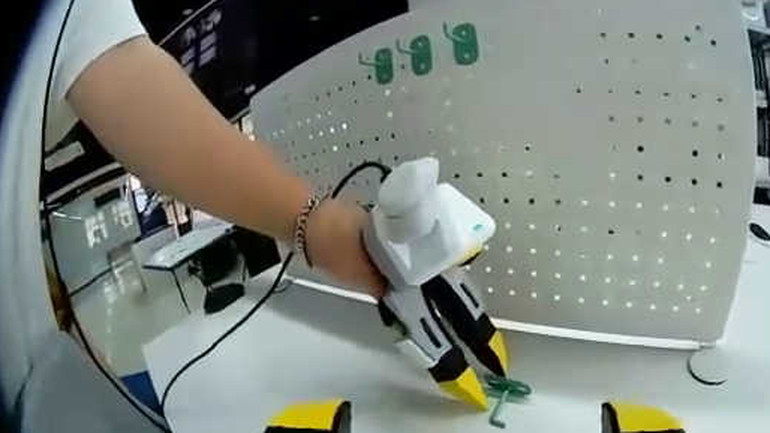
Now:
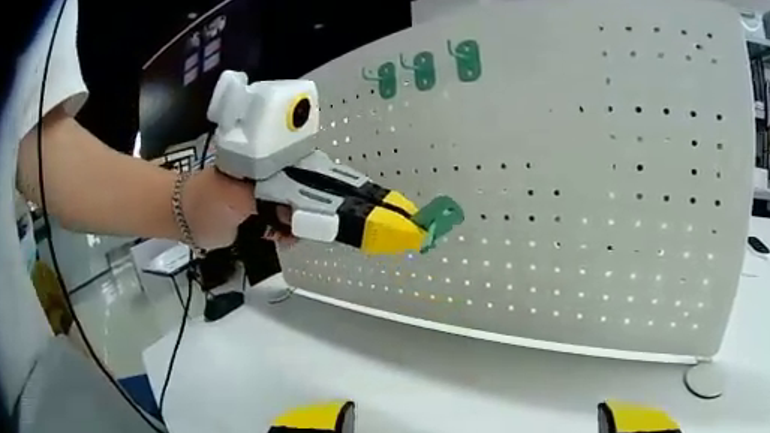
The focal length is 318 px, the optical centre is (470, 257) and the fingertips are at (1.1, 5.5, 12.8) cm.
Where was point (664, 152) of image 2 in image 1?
[664, 133]
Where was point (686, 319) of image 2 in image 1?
[689, 303]
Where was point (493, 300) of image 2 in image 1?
[494, 285]
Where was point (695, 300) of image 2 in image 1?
[698, 283]
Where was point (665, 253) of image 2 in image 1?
[667, 236]
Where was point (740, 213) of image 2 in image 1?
[742, 196]
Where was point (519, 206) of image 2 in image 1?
[518, 188]
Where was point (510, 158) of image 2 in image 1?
[509, 141]
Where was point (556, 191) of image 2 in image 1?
[556, 173]
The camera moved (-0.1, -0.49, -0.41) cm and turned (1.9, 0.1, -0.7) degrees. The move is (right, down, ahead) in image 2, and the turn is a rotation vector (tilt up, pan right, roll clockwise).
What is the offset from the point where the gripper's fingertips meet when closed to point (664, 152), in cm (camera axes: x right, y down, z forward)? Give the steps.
In image 1: (664, 133)
Lens distortion: too large to triangulate
Estimated depth ~ 22.7 cm
Right of the camera ~ 16.8 cm
Down from the camera ~ -9.1 cm
Offset = (right, down, depth) - fingertips = (16.8, -9.1, 22.7) - (1.1, 5.5, 12.8) = (15.7, -14.6, 9.9) cm
Between the fingers? no
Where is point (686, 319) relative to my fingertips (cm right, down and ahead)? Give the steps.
In image 1: (689, 303)
Lens distortion: too large to triangulate
Estimated depth ~ 26.7 cm
Right of the camera ~ 22.3 cm
Down from the camera ~ 6.5 cm
Offset = (right, down, depth) - fingertips = (22.3, 6.5, 26.7) - (1.1, 5.5, 12.8) = (21.2, 1.0, 13.9) cm
Between the fingers? no
